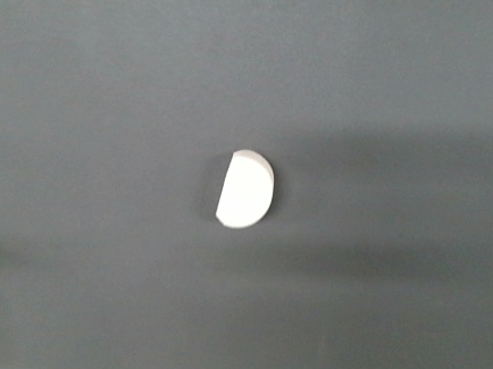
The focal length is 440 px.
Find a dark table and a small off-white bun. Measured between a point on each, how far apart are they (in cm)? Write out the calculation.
Dark table: at (411, 99), depth ≈ 35.5 cm
Small off-white bun: at (243, 189), depth ≈ 36.9 cm
Difference across the image ≈ 15.3 cm
Depth difference = 36.9 - 35.5 = 1.4 cm
Total distance = √(difference across the image² + depth difference²) = √(15.3² + 1.4²) = 15.4 cm
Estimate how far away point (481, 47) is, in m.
0.334
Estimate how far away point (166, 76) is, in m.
0.366
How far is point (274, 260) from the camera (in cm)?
42.7
